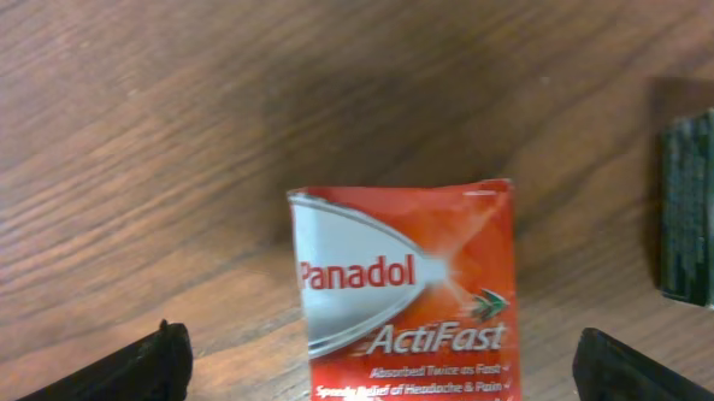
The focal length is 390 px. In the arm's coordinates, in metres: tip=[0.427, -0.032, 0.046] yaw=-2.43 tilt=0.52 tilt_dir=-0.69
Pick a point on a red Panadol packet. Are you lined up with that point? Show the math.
Red Panadol packet: at (405, 248)
Where the gripper would land: (387, 340)
Gap right in the picture ≈ 0.004 m
Gap up in the picture ≈ 0.027 m
Picture right, in the arm's axes = (cos(yaw), sin(yaw)) = (cos(-2.43), sin(-2.43)) = (-0.757, -0.653)
Picture up, in the arm's axes = (-sin(yaw), cos(yaw)) = (0.653, -0.757)
Move = gap right × picture right + gap up × picture up = 0.004 × (-0.757, -0.653) + 0.027 × (0.653, -0.757) = (0.015, -0.023) m
New position = tip + move = (0.427, -0.032) + (0.015, -0.023) = (0.442, -0.055) m
Length of the move = √(0.015² + (-0.023)²) = 0.027 m
Lined up (within 0.02 m)? 0.027 ≥ 0.02, so no
